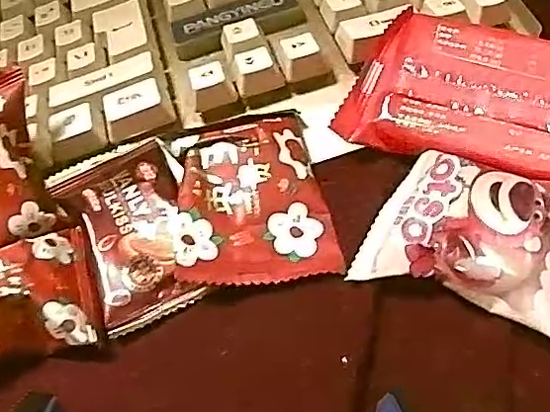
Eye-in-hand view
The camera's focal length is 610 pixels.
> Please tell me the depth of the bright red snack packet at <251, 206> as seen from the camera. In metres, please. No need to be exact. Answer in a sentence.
The range from the camera to the bright red snack packet at <251, 206> is 0.20 m.
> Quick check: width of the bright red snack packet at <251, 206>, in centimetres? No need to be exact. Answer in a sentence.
The bright red snack packet at <251, 206> is approximately 5 cm in width.
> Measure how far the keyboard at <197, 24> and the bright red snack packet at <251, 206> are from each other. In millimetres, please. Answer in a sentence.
The bright red snack packet at <251, 206> lies at a distance from the keyboard at <197, 24> of about 100 mm.
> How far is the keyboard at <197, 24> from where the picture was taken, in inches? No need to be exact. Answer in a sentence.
The camera sees the keyboard at <197, 24> at a depth of 10 in.
